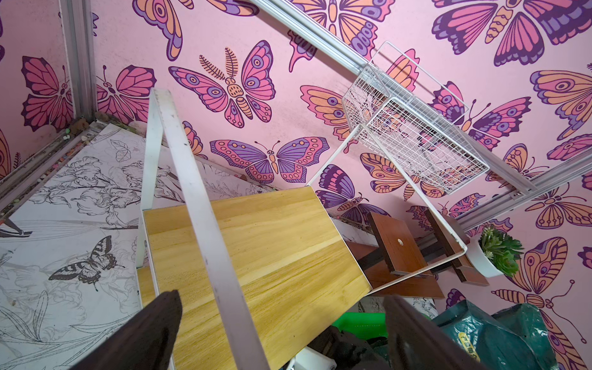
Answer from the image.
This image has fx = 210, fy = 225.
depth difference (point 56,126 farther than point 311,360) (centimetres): 17.4
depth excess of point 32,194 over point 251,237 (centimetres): 5.2
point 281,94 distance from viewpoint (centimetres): 49.4
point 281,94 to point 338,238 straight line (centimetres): 32.4
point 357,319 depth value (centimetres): 47.0
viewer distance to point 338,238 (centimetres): 38.3
